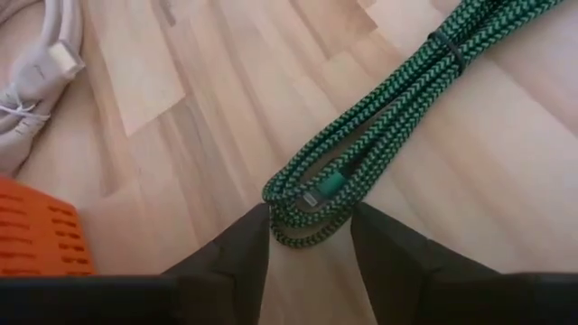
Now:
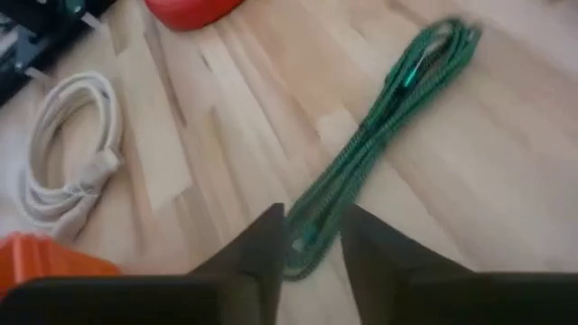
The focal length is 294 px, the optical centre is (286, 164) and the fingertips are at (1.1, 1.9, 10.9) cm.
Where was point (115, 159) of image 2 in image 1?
[71, 61]
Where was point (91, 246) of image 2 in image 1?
[41, 182]
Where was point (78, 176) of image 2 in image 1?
[13, 82]
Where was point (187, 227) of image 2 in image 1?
[178, 154]
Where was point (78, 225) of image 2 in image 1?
[18, 155]
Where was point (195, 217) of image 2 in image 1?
[189, 142]
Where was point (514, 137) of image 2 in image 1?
out of view
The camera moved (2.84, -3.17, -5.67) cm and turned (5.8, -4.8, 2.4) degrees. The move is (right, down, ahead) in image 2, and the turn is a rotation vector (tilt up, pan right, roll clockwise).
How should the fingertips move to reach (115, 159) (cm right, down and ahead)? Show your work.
In image 1: (71, 61)
Lens distortion: small
Without the rotation = (71, 61) rotated by (-5.8, 4.8, -2.4) degrees = (109, 106)
Parallax in y = 106 − 159 = -53 px
Pixels from centre = 106 − 164 = -58 px
Depth = (focal length × move down − pixels from centre × move ahead) / parallax = (294 × (-3.17) − (-58) × (-5.67)) / (-53) = (-931.98 − 328.86) / (-53) = -1260.84 / (-53) = 23.8 cm
Right of the camera ≈ -14.0 cm
Down from the camera ≈ -0.4 cm
Offset = (right, down, depth) − fingertips = (-14.0, -0.4, 23.8) − (1.1, 1.9, 10.9) = (-15.1, -2.3, 12.9) cm
Would the fingertips close on that exact spot? no
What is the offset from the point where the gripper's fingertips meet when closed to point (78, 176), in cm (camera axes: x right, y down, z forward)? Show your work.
In image 1: (13, 82)
Lens distortion: small
Without the rotation = (13, 82) rotated by (-5.8, 4.8, -2.4) degrees = (58, 128)
Parallax in y = 128 − 176 = -48 px
Pixels from centre = 128 − 164 = -36 px
Depth = (focal length × move down − pixels from centre × move ahead) / parallax = (294 × (-3.17) − (-36) × (-5.67)) / (-48) = (-931.98 − 204.12) / (-48) = -1136.1 / (-48) = 23.7 cm
Right of the camera ≈ -17.0 cm
Down from the camera ≈ 1.0 cm
Offset = (right, down, depth) − fingertips = (-17.0, 1.0, 23.7) − (1.1, 1.9, 10.9) = (-18.1, -0.9, 12.8) cm
Would the fingertips close on that exact spot? no
